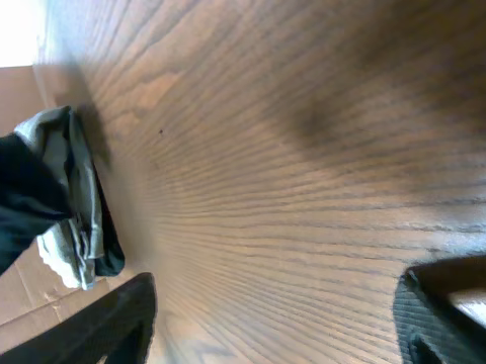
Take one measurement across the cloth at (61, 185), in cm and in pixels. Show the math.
Physical size ~ 26.8 cm
Edge pixels: (46, 110), (82, 287)
Apparent size = sqrt((82 - 46)**2 + (287 - 110)**2) = 181 px
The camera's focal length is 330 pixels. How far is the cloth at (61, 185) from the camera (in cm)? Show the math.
Distance = focal length * physical size / apparent size = 330 * 26.8 / 181 = 48.9 cm
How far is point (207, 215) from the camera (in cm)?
19.5
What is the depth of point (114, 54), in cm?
24.5
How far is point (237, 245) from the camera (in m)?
0.175
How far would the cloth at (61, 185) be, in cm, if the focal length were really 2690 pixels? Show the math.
Distance = focal length * physical size / apparent size = 2690 * 26.8 / 181 = 398.3 cm
